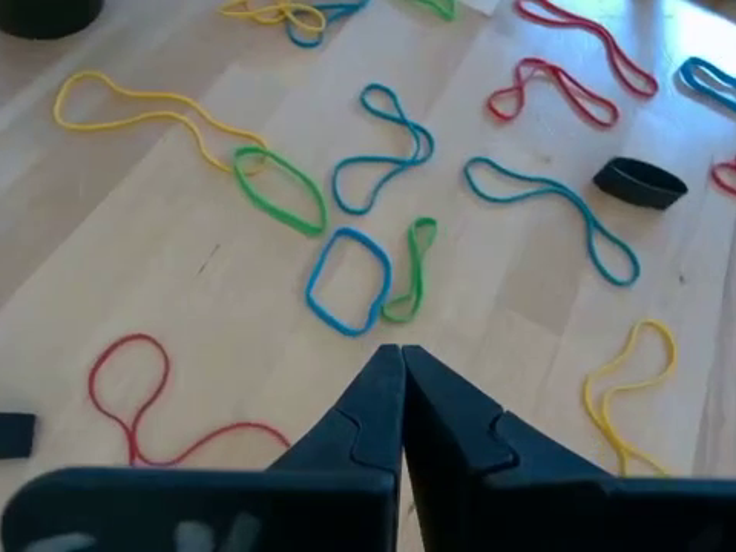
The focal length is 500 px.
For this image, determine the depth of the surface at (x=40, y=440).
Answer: 22.9 cm, roughly.
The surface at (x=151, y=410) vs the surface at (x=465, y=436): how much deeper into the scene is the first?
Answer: It's 17.9 cm farther away.
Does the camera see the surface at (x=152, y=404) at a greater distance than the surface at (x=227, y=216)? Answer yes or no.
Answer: No.
